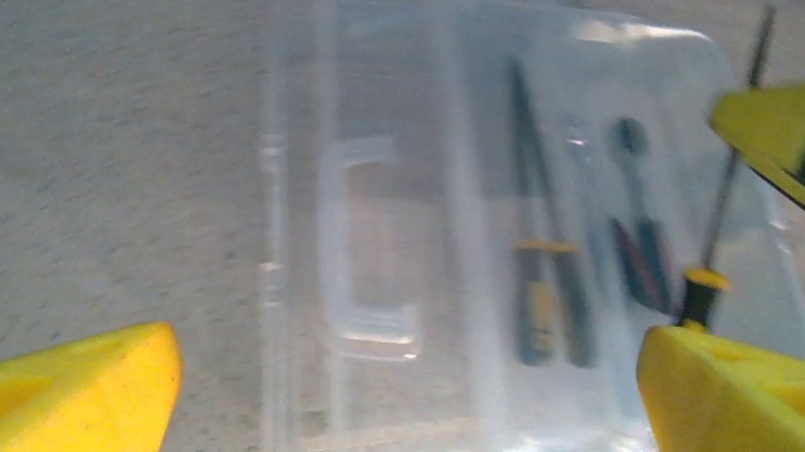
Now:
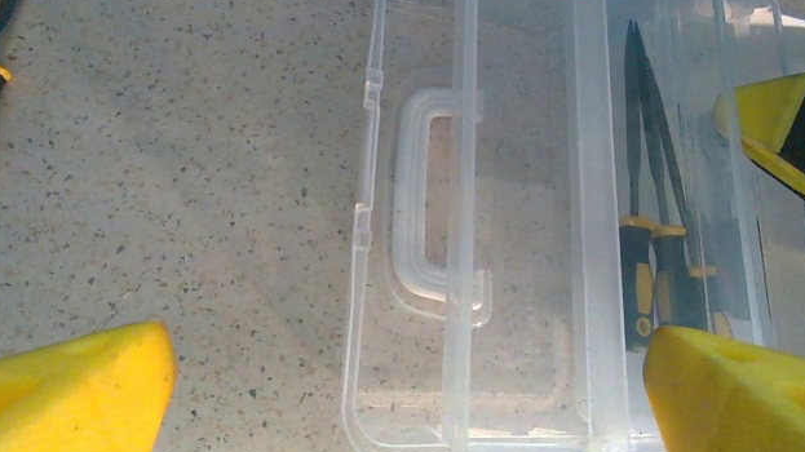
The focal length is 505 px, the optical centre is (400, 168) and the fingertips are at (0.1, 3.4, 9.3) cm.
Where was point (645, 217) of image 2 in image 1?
[537, 237]
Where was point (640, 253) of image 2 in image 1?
[533, 273]
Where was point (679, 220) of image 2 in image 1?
[568, 236]
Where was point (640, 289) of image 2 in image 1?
[533, 306]
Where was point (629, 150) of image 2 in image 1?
[519, 175]
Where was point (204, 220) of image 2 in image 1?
[135, 297]
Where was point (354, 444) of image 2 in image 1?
out of view
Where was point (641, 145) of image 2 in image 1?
[530, 170]
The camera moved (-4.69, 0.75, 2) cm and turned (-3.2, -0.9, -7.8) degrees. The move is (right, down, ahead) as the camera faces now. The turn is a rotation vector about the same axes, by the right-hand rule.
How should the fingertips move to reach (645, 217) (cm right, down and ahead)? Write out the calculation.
Same point in image 1: (537, 237)
Lens distortion: small
Corrected for the turn = (537, 237) rotated by (3.2, 0.9, 7.8) degrees = (536, 227)
Shift in x = 536 - 645 = -109 px
Pixels from centre = 536 - 400 = 136 px
Depth = (focal length × move right - pixels from centre × move ahead) / shift = (505 × (-4.69) - 136 × 2) / (-109) = (-2368.45 - 272) / (-109) = -2640.45 / (-109) = 24.2 cm
Right of the camera = (x - centre x) × depth / focal length = (645 - 400) × 24.2 / 505 = 11.7 cm
Down from the camera = (y - centre y) × depth / focal length = (217 - 168) × 24.2 / 505 = 2.3 cm
From the fingertips = (right, down, depth) - fingertips = (11.7, 2.3, 24.2) - (0.1, 3.4, 9.3) = (11.6, -1.1, 14.9) cm
Between the fingers? no
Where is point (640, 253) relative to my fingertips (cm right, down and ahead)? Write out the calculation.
Same point in image 1: (533, 273)
Lens distortion: small
Corrected for the turn = (533, 273) rotated by (3.2, 0.9, 7.8) degrees = (526, 262)
Shift in x = 526 - 640 = -114 px
Pixels from centre = 526 - 400 = 126 px
Depth = (focal length × move right - pixels from centre × move ahead) / shift = (505 × (-4.69) - 126 × 2) / (-114) = (-2368.45 - 252) / (-114) = -2620.45 / (-114) = 23.0 cm
Right of the camera = (x - centre x) × depth / focal length = (640 - 400) × 23.0 / 505 = 10.9 cm
Down from the camera = (y - centre y) × depth / focal length = (253 - 168) × 23.0 / 505 = 3.9 cm
From the fingertips = (right, down, depth) - fingertips = (10.9, 3.9, 23.0) - (0.1, 3.4, 9.3) = (10.8, 0.5, 13.7) cm
Between the fingers? no
